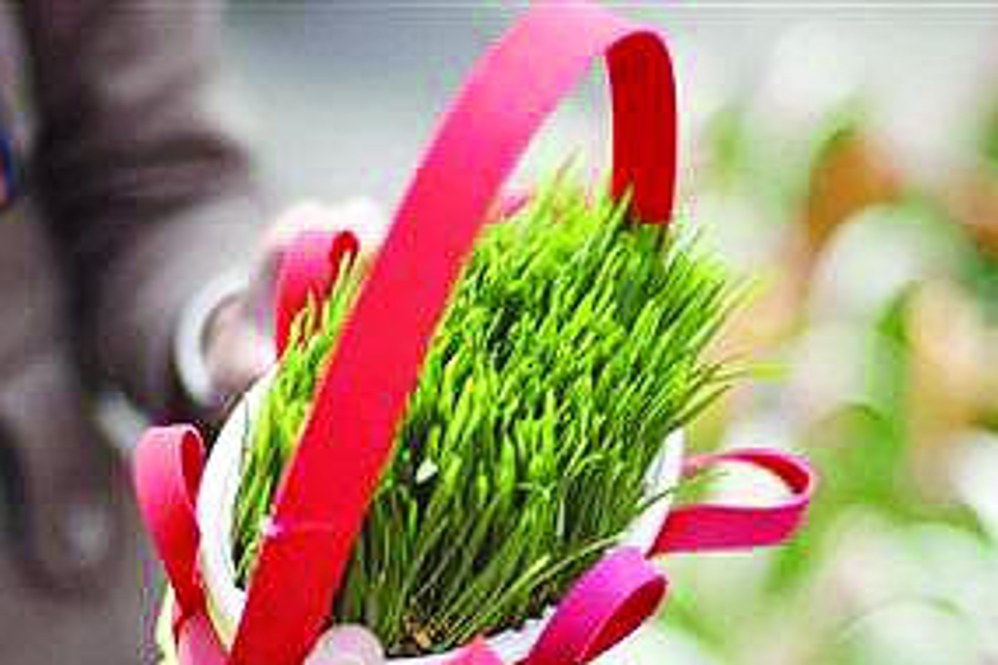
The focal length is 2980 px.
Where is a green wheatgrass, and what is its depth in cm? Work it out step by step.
Position in the image: (513, 418)
Endpoints: (334, 621), (688, 236)
Apparent span = √((688 - 334)² + (621 - 236)²) = 523 px
True span ≈ 15.5 cm
Distance = focal length × true span / apparent span = 2980 × 15.5 / 523 = 88.3 cm
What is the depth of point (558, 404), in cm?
88.7
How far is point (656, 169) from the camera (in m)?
0.930
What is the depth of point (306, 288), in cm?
93.6
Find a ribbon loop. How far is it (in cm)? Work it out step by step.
Position in the image: (173, 505)
Endpoints: (162, 428), (183, 617)
Apparent span = √((183 - 162)² + (617 - 428)²) = 190 px
True span ≈ 5.6 cm
Distance = focal length × true span / apparent span = 2980 × 5.6 / 190 = 87.8 cm
